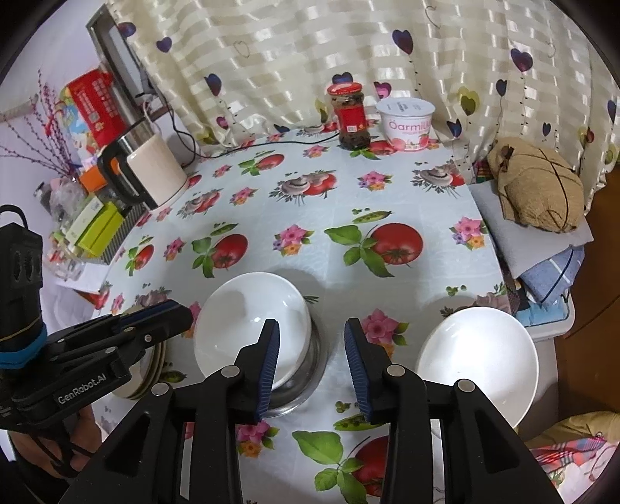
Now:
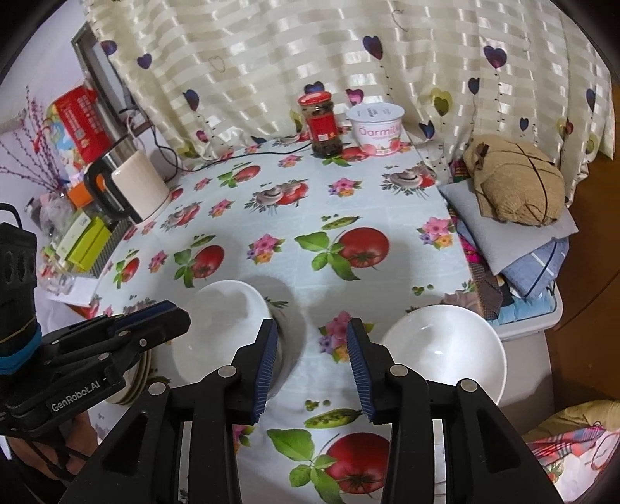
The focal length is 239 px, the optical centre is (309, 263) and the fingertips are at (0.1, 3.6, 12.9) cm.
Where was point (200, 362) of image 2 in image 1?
[221, 355]
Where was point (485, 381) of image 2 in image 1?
[517, 384]
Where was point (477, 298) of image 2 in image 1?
[508, 301]
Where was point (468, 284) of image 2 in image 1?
[499, 287]
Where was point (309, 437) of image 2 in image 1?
[338, 440]
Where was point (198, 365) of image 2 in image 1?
[218, 358]
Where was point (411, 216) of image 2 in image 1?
[443, 214]
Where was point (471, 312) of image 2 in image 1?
[507, 315]
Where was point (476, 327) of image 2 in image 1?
[511, 330]
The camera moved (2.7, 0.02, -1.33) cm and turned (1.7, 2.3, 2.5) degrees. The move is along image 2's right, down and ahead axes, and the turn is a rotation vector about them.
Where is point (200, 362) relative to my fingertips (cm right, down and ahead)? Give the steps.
In image 1: (221, 355)
Lens distortion: too large to triangulate
Estimated depth ≈ 21.0 cm
Right of the camera ≈ -11.0 cm
Down from the camera ≈ 10.0 cm
Offset = (right, down, depth) − fingertips = (-11.0, 10.0, 21.0) − (0.1, 3.6, 12.9) = (-11.1, 6.4, 8.1) cm
Would closing now pinch that exact spot? no
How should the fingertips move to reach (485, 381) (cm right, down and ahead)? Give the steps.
In image 1: (517, 384)
Lens distortion: too large to triangulate
Estimated depth ≈ 13.4 cm
Right of the camera ≈ 14.0 cm
Down from the camera ≈ 9.3 cm
Offset = (right, down, depth) − fingertips = (14.0, 9.3, 13.4) − (0.1, 3.6, 12.9) = (13.9, 5.7, 0.5) cm
Would closing now pinch that exact spot? no
